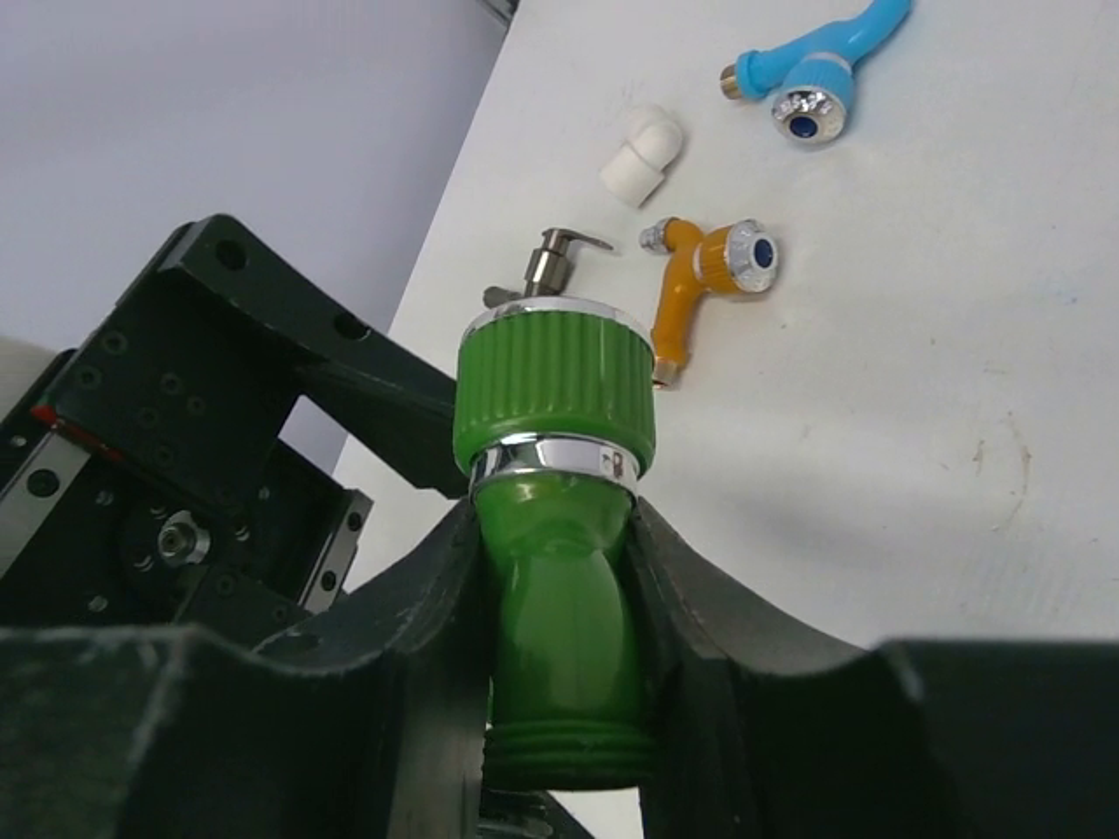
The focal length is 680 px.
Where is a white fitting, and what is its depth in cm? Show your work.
Location: (632, 175)
Edge pixels: (617, 196), (665, 114)
Size in pixels = sqrt((665 - 617)**2 + (196 - 114)**2) = 95 px
True size ~ 6.1 cm
Distance from the camera = focal length * true size / size in pixels = 680 * 6.1 / 95 = 43.7 cm
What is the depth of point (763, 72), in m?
0.40
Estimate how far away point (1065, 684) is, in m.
0.03
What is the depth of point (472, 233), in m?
0.66
